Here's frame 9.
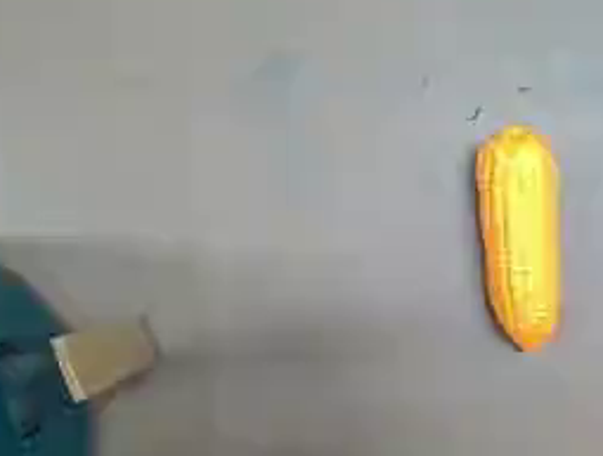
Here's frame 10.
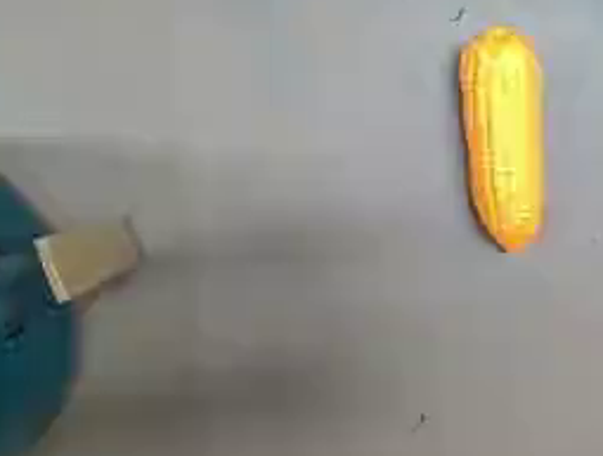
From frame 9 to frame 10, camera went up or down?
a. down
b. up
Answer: a.
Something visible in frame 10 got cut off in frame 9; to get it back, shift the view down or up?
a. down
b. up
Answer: a.
